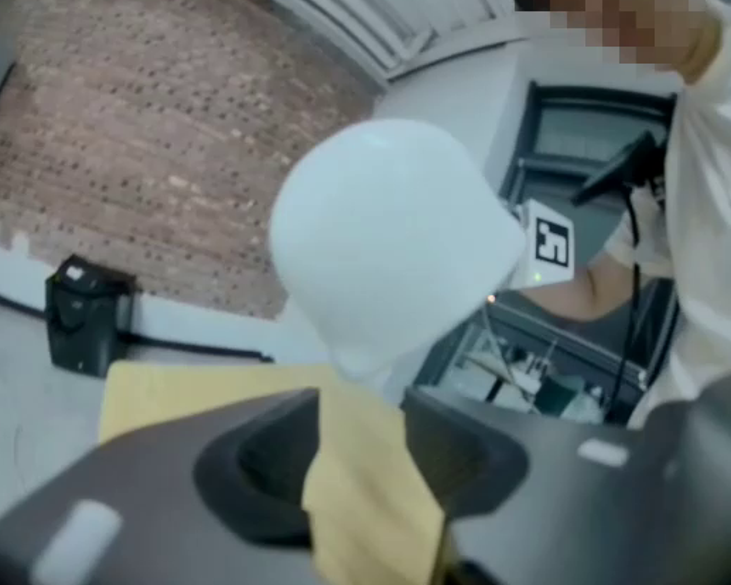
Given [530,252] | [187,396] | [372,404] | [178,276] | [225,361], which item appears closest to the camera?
[530,252]

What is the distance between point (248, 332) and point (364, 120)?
6.777 ft

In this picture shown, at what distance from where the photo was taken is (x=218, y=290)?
1.36 meters

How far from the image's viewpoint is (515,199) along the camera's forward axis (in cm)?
92.2

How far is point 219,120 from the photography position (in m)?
0.95

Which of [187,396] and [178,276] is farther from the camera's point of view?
[178,276]

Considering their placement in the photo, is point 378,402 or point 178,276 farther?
point 178,276

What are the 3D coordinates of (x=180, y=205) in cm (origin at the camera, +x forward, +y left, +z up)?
(102.0, 117.0, 54.1)

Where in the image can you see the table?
[369,516]

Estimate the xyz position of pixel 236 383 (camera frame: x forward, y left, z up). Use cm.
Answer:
(42.3, 29.4, -21.2)

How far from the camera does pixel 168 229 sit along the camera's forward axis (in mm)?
1025

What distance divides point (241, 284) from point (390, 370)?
1.25 meters

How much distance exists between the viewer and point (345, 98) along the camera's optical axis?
1348 millimetres

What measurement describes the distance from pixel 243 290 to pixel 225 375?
1.23 meters

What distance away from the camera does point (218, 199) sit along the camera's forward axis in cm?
115.6

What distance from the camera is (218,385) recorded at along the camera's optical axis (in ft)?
1.28

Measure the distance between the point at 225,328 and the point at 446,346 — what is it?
1.57 m

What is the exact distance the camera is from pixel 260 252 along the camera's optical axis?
1.47m
